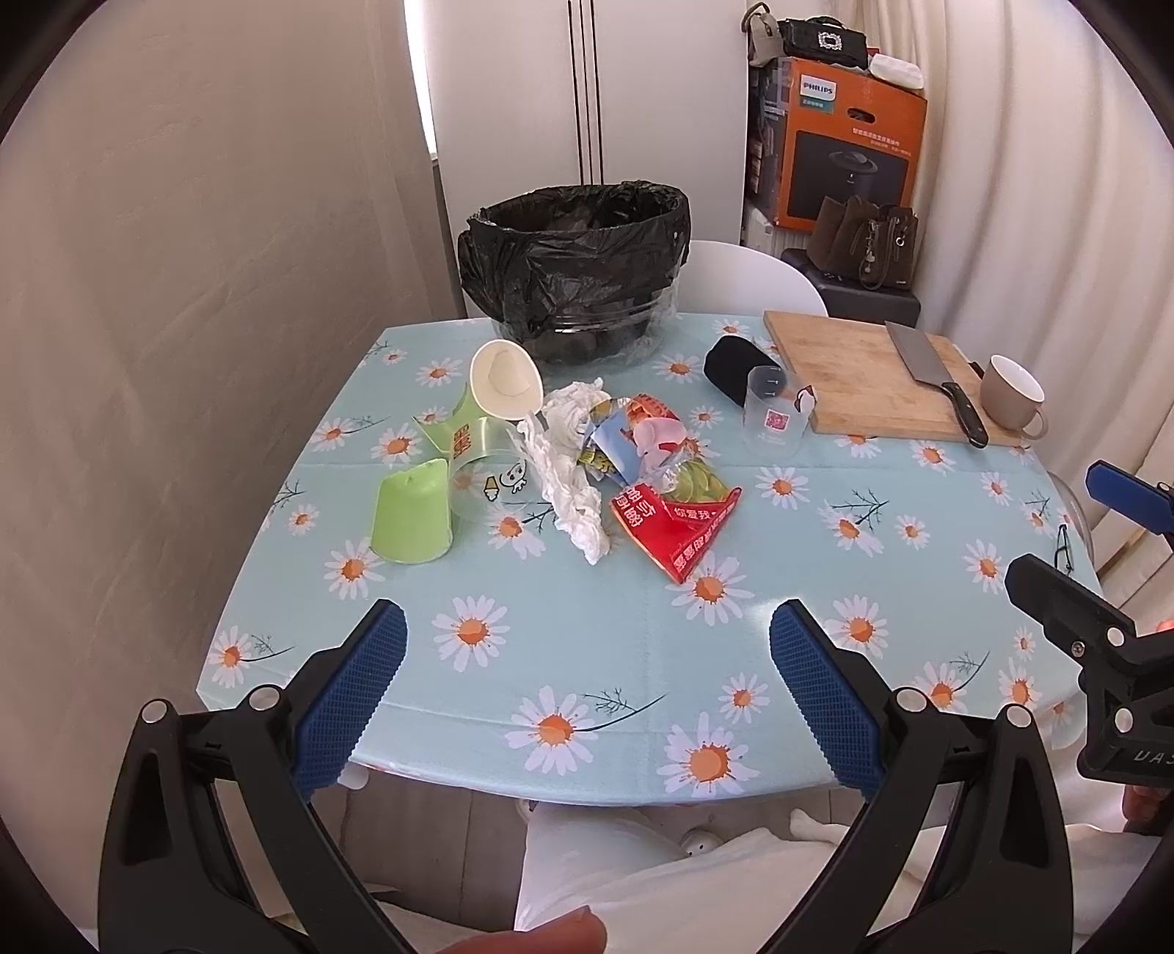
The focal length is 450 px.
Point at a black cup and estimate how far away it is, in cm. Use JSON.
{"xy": [734, 364], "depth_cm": 45.7}
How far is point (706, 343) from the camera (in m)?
0.565
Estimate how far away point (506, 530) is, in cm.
38.2
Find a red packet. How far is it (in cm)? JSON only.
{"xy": [676, 529], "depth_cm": 35.5}
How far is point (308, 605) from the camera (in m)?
0.334
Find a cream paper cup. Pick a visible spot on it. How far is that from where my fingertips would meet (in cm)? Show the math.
Where the fingertips would meet: pixel (584, 595), depth ≈ 13.1 cm
Cream paper cup: pixel (507, 382), depth ≈ 42.0 cm
Forward = object depth - fingertip depth = 42.0 - 13.1 = 28.9 cm
Right of the fingertips ≈ -7.4 cm
Down from the fingertips ≈ -12.5 cm
Straight-line distance = √(forward² + right² + down²) = √(28.9² + (-7.4)² + (-12.5)²) = 32.3 cm
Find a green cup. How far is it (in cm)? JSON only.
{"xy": [412, 514], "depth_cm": 36.3}
